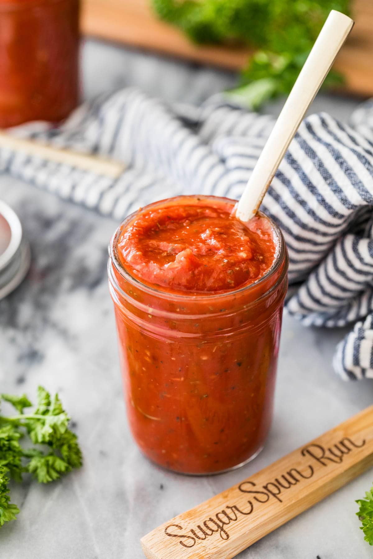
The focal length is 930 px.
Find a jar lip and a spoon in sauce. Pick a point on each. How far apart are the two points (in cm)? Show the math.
Jar lip: at (195, 295), depth ≈ 36.2 cm
Spoon in sauce: at (295, 111), depth ≈ 38.2 cm
Difference in the image plane ≈ 8.5 cm
Depth difference = 38.2 - 36.2 = 2.0 cm
Straight-line distance = √(difference in the image plane² + depth difference²) = √(8.5² + 2.0²) = 8.7 cm
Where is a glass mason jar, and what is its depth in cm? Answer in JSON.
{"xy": [200, 364], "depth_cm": 37.5}
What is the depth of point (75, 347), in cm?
48.5
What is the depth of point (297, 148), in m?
0.45
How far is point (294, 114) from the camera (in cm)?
38.3
